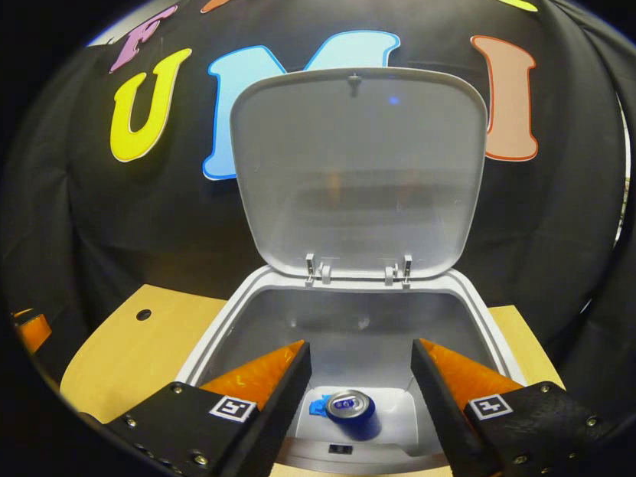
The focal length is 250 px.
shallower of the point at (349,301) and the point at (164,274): The point at (349,301)
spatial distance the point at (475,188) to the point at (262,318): 23.3 centimeters
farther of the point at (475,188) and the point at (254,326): The point at (254,326)
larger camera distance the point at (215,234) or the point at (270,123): The point at (215,234)
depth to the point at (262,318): 23.1 centimeters
